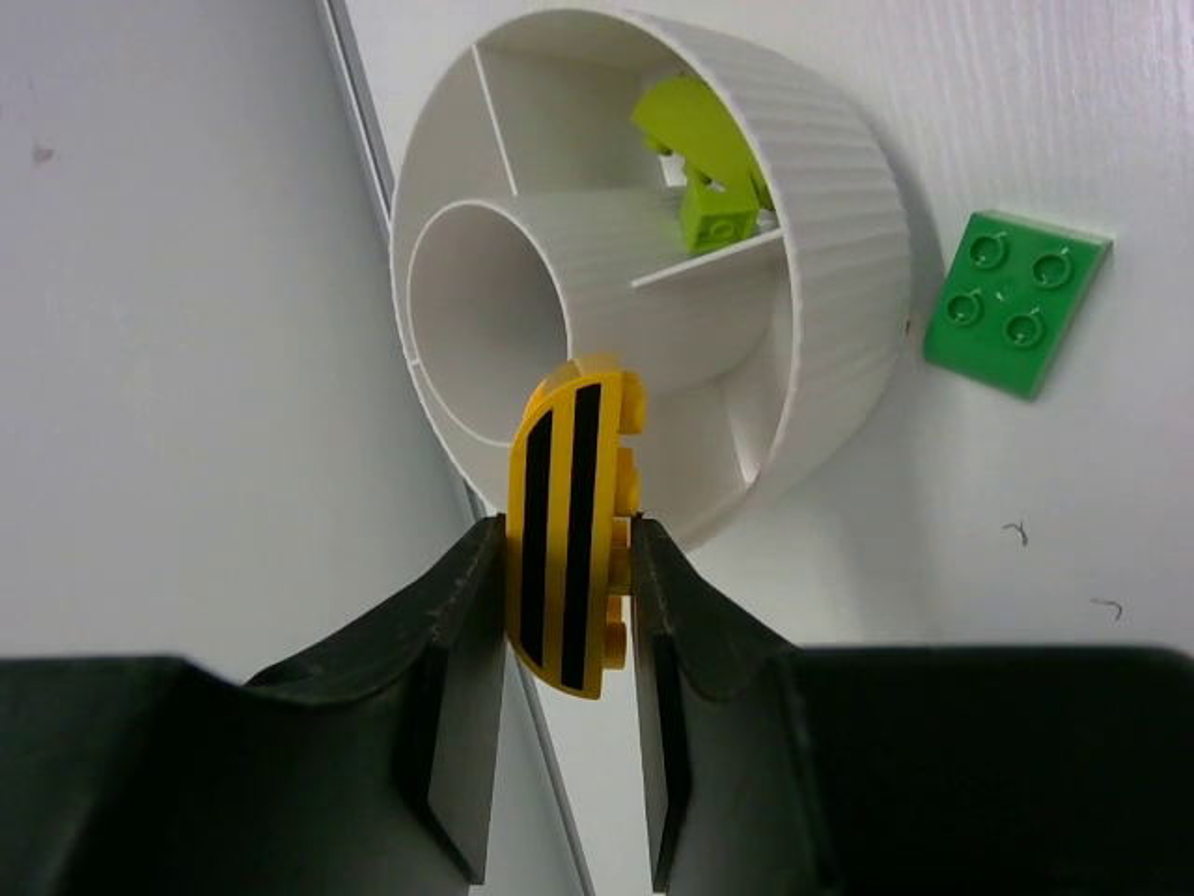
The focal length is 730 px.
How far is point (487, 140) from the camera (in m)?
0.229
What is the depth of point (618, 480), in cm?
13.6
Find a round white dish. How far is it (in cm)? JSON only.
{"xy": [840, 245], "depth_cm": 16.3}
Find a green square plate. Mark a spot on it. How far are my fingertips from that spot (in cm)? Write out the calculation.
Where the fingertips would meet: at (570, 540), depth: about 14.9 cm
Green square plate: at (1008, 305), depth: about 19.2 cm
Ahead = object depth - fingertip depth = 19.2 - 14.9 = 4.3 cm
Right of the fingertips: about 11.4 cm
Down from the fingertips: about -5.7 cm
Total distance = sqrt(ahead^2 + right^2 + down^2) = sqrt(4.3^2 + 11.4^2 + (-5.7)^2) = 13.5 cm
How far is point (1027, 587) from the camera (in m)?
0.227
